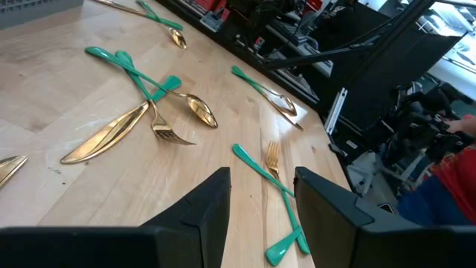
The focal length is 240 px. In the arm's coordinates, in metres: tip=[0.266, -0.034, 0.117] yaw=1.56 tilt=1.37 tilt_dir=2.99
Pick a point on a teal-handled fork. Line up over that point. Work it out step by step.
Teal-handled fork: pixel (271, 161)
Where the gripper would land: below the image
Gap right in the image ≈ 0.126 m
Gap up in the image ≈ 0.213 m
Image right, in the arm's axes = (cos(yaw), sin(yaw)) = (cos(1.56), sin(1.56)) = (0.011, 1.000)
Image up, in the arm's axes = (-sin(yaw), cos(yaw)) = (-1.000, 0.011)
Move = gap right × image right + gap up × image up = 0.126 × (0.011, 1.000) + 0.213 × (-1.000, 0.011) = (-0.212, 0.128) m
Target = tip + move = (0.266, -0.034) + (-0.212, 0.128) = (0.054, 0.094) m
Distance to move = √((-0.212)² + 0.128²) = 0.248 m
Already lined up (within 0.02 m)? 0.248 ≥ 0.02, so no
